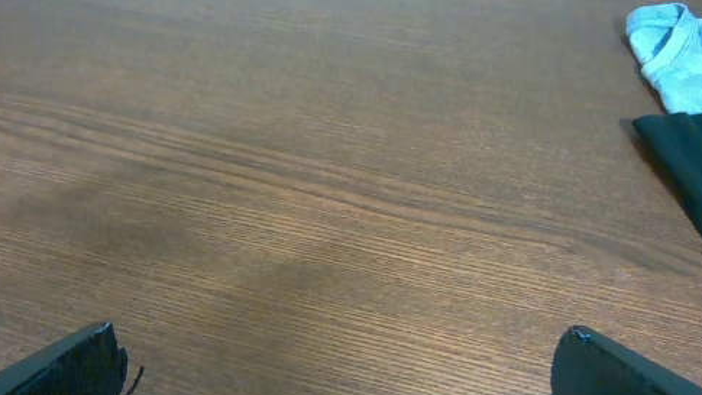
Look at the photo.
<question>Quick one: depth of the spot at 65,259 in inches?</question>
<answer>9.5 inches</answer>
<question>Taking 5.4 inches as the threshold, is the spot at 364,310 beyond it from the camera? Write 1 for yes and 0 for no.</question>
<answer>1</answer>
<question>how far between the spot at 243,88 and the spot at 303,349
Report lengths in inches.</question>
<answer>7.8 inches</answer>
